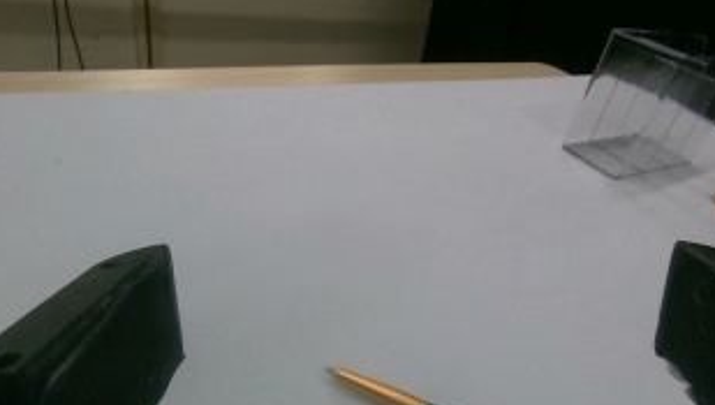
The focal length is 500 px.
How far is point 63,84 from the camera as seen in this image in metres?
0.419

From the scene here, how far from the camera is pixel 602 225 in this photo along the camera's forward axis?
335 mm

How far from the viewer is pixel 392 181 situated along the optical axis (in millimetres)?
335

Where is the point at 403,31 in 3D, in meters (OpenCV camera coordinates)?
(0.174, -0.636, 1.902)

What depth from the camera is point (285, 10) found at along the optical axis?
1607 millimetres

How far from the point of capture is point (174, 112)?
36.1 cm

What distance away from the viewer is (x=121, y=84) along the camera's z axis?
1.425 feet

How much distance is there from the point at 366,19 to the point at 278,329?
1721 mm

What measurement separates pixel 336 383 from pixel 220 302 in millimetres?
63

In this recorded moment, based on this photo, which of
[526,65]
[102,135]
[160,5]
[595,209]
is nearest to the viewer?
[102,135]

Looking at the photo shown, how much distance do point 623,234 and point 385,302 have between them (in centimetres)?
18.9

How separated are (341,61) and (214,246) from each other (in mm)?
1660

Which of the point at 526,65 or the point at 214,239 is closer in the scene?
the point at 214,239

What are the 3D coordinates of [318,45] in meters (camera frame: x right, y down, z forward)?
(-0.132, -0.532, 1.738)

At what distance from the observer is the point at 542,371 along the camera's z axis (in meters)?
0.216

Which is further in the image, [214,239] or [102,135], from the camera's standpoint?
[102,135]

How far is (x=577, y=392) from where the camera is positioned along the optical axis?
0.209 m

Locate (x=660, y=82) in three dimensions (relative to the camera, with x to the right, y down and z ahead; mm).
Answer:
(225, -89, 370)

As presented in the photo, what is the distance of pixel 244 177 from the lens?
30.7 centimetres

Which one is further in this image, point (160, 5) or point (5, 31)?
point (160, 5)

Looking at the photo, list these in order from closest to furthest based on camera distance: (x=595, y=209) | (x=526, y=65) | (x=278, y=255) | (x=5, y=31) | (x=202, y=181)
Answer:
(x=278, y=255) → (x=202, y=181) → (x=595, y=209) → (x=526, y=65) → (x=5, y=31)

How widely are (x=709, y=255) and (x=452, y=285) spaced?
6.98 inches

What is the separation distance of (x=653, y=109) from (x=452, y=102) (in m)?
0.171
